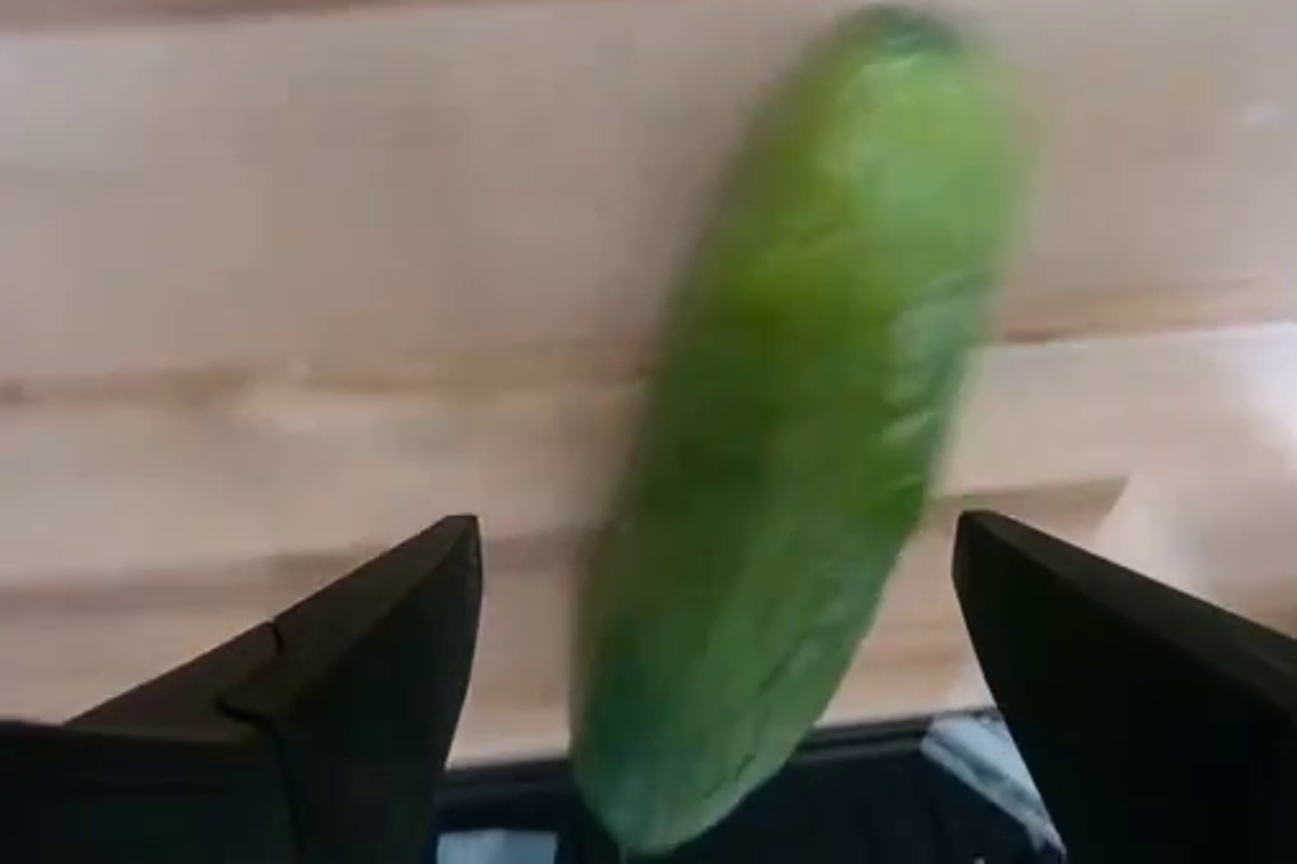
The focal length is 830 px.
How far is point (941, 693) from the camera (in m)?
0.21
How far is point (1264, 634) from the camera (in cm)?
7.1
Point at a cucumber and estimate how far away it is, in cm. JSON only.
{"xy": [826, 334], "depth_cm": 9.6}
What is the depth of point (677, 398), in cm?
11.1
